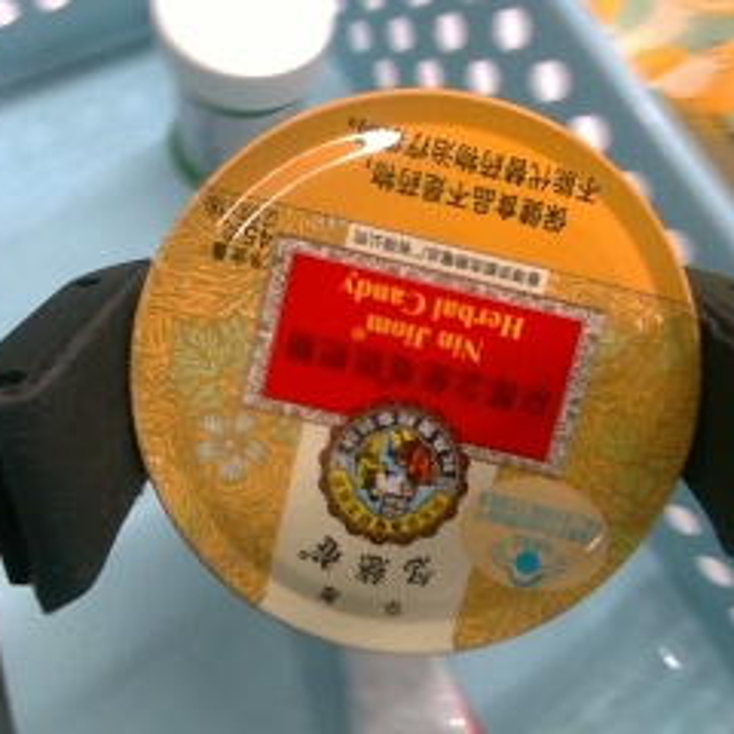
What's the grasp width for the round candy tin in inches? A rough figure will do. 3 inches.
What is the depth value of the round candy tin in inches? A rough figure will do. 3 inches.
